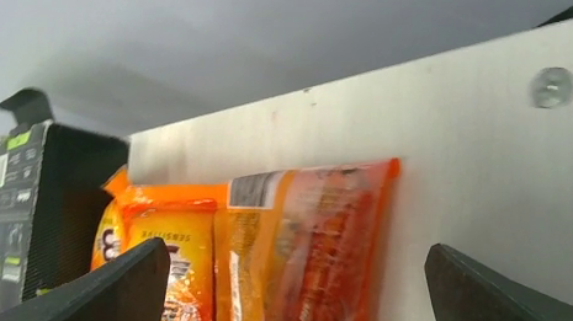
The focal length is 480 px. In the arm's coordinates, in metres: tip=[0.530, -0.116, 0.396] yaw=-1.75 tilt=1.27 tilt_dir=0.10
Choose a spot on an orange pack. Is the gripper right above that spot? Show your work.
Orange pack: pixel (297, 230)
Where the gripper would land: (324, 257)
Offset right in the picture ≈ -0.011 m
Offset up in the picture ≈ 0.010 m
Picture right, in the arm's axes = (cos(yaw), sin(yaw)) = (cos(-1.75), sin(-1.75)) = (-0.178, -0.984)
Picture up, in the arm's axes = (-sin(yaw), cos(yaw)) = (0.984, -0.178)
Move = offset right · picture right + offset up · picture up = -0.011 · (-0.178, -0.984) + 0.010 · (0.984, -0.178) = (0.012, 0.009) m
Target = tip + move = (0.530, -0.116) + (0.012, 0.009) = (0.542, -0.107) m
Length of the move = √(0.012² + 0.009²) = 0.015 m
Lined up (within 0.02 m)? 0.015 < 0.02, so yes
